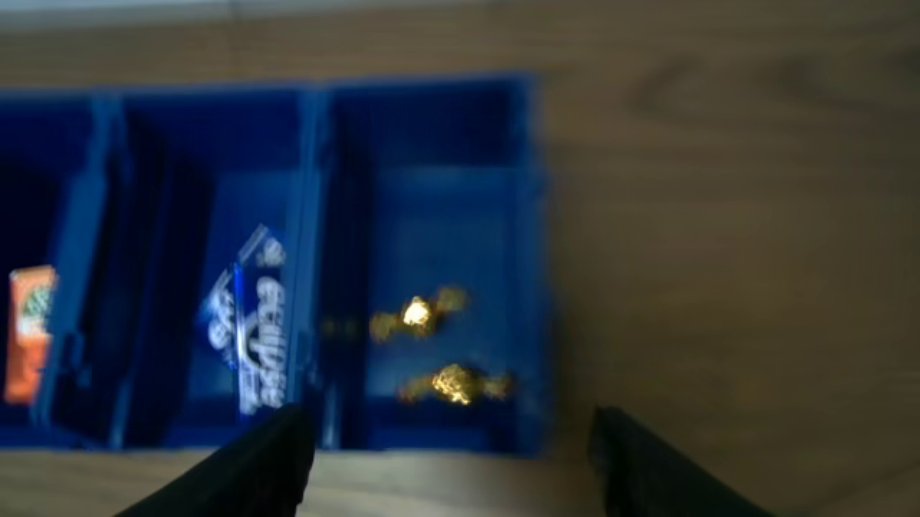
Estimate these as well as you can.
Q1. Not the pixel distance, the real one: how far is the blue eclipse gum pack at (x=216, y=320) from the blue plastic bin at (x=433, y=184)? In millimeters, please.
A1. 140 mm

